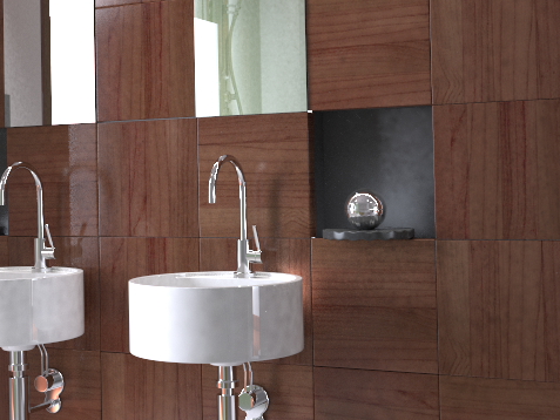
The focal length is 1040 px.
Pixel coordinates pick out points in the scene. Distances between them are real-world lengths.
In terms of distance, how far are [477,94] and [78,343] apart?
130 centimetres

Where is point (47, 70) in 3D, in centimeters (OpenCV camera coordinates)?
(-66, -40, 292)

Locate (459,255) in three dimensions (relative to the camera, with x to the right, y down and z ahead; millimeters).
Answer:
(418, 104, 2473)

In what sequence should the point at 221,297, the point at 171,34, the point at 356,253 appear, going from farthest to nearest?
the point at 171,34
the point at 356,253
the point at 221,297

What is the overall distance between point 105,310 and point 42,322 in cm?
29

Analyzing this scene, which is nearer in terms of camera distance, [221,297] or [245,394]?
[221,297]

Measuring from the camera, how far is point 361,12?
255 centimetres

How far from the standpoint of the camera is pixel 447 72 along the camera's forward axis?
2.47m

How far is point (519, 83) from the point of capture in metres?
2.40

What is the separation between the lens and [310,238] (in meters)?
2.63

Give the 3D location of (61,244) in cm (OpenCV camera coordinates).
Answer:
(-62, 10, 293)

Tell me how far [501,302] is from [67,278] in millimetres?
1078

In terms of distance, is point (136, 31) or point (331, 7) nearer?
point (331, 7)

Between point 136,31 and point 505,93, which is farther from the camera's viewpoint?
point 136,31

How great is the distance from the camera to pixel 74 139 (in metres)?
2.90

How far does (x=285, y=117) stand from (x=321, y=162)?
159 mm

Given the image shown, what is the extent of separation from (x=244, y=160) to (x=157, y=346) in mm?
589

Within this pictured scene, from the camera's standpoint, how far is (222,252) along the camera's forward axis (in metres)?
2.72

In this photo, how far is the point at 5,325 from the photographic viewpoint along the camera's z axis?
2554mm

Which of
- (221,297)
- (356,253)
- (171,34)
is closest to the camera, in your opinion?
(221,297)

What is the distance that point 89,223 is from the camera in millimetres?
2885

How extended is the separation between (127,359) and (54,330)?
29 centimetres

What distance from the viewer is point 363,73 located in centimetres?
255
